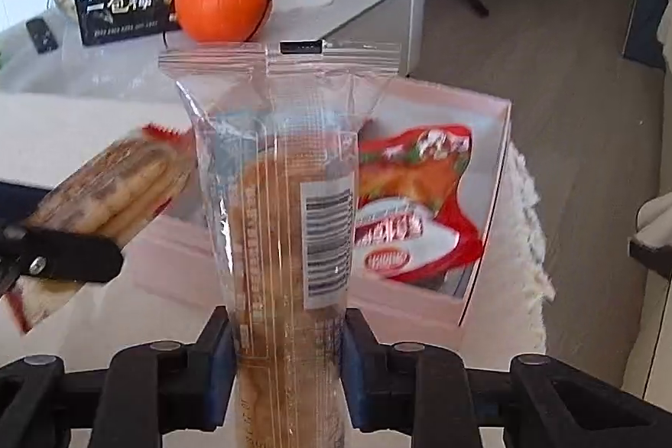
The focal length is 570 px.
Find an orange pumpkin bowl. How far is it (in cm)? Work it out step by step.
Location: (223, 0)
Opposite edges: (174, 0), (271, 0)
Size in the image = 271 - 174 = 97 px
Physical size: about 14.7 cm
Depth = focal length * physical size / size in the image = 570 * 14.7 / 97 = 86.4 cm
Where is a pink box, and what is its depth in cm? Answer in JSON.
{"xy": [172, 255], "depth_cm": 30.7}
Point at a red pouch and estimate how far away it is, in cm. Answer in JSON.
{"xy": [414, 231], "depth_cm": 29.2}
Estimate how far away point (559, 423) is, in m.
0.066
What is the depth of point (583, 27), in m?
1.946
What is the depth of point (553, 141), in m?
1.356
